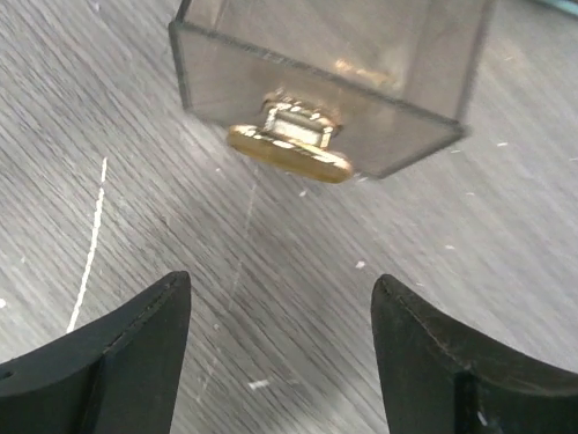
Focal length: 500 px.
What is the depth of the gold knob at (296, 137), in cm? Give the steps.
Real span ≈ 2.1 cm
Edge pixels: (285, 169), (308, 104)
Span in pixels = √((308 − 285)² + (169 − 104)²) = 69 px
Depth = focal length × real span ÷ span in pixels = 500 × 2.1 ÷ 69 = 15.2 cm
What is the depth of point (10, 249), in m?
0.172
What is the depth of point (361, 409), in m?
0.183
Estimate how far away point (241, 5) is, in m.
0.195
